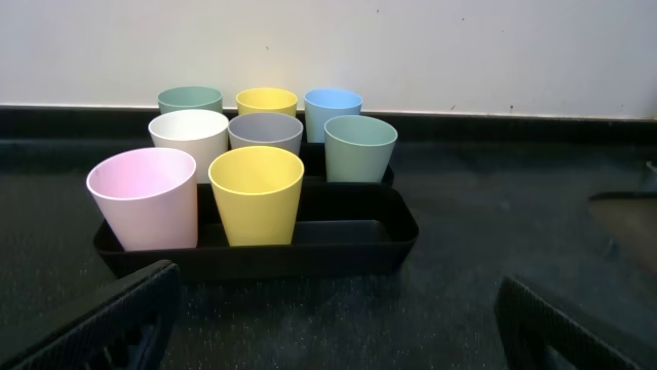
Prompt: Give the 3D distance separating the tray at pixel (307, 252) and the spot at pixel (284, 154). In m, please.
Response: Roughly 0.084 m.

Prompt: Is the tray at pixel (307, 252) at less than 0.2 m from the camera? (Y/N)
Response: N

Prompt: From where the camera sits, does the spot at pixel (284, 154) lie nearer than the spot at pixel (449, 205)? (Y/N)
Response: Y

Prompt: Tell me if the spot at pixel (24, 138) is beyond 0.79 m from the camera. (Y/N)
Response: N

